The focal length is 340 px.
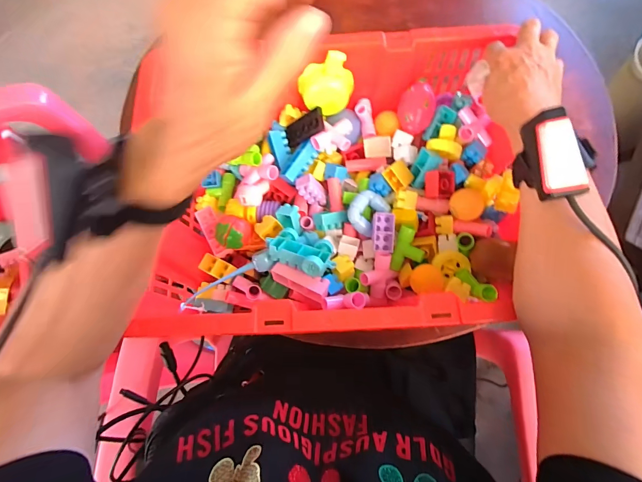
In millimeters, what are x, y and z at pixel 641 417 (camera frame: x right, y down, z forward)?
(198, 109, 213)

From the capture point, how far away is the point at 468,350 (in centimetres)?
50.7

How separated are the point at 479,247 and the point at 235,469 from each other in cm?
32.7

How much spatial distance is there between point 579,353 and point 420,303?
0.388 feet

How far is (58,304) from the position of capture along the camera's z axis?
0.726ft

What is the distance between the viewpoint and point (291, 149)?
1.583 feet

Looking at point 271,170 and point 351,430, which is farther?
point 271,170

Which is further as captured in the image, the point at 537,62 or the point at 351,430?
the point at 537,62

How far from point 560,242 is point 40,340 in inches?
15.15

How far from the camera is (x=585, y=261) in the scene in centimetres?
26.0

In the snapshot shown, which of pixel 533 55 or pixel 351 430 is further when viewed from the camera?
pixel 533 55

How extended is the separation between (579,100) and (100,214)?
0.707 metres

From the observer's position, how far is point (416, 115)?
1.505 ft

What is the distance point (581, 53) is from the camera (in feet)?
1.901

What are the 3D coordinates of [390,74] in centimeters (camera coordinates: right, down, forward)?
(8.9, -21.6, 44.6)

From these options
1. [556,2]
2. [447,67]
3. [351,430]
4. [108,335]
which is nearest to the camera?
[108,335]

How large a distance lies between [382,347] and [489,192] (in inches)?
9.32

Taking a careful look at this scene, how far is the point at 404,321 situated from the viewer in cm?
31.2

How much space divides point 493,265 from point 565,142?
15.1 centimetres

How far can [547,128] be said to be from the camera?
0.273m

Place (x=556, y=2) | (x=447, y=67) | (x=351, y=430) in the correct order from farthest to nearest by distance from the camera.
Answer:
(x=556, y=2) > (x=447, y=67) > (x=351, y=430)

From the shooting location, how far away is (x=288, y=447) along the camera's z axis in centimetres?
27.3

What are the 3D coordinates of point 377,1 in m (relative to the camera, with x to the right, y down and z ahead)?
(0.109, -0.464, 0.670)
